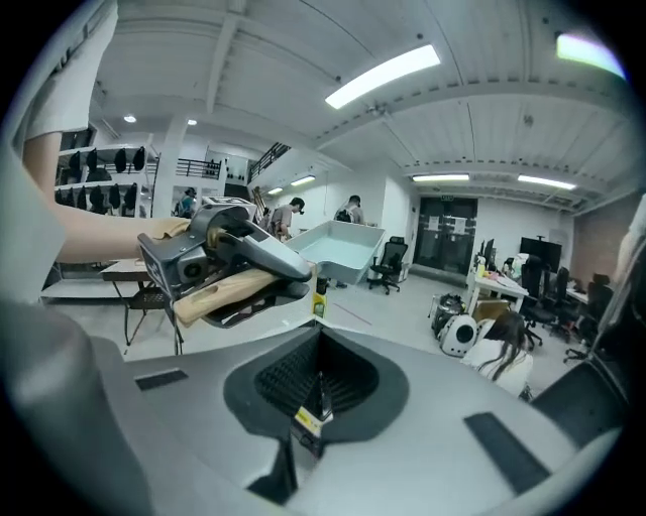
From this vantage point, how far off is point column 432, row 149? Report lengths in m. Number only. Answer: 2.179
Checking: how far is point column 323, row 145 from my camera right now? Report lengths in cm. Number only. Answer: 249.0
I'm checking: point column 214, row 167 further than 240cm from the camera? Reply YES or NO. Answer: YES
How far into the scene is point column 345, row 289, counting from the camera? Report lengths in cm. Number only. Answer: 269.9
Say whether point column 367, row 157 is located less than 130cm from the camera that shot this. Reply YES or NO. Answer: NO
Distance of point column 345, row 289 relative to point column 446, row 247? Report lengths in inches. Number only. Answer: 146.1
